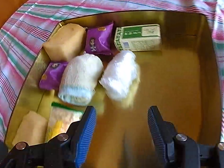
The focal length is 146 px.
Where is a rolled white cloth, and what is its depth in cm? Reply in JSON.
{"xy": [121, 74], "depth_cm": 18.6}
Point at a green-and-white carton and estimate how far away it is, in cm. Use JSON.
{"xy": [137, 37], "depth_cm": 21.2}
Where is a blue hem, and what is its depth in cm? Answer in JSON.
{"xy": [81, 80], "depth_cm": 18.9}
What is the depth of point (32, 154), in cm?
6.1
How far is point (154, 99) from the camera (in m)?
0.191
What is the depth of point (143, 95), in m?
0.198
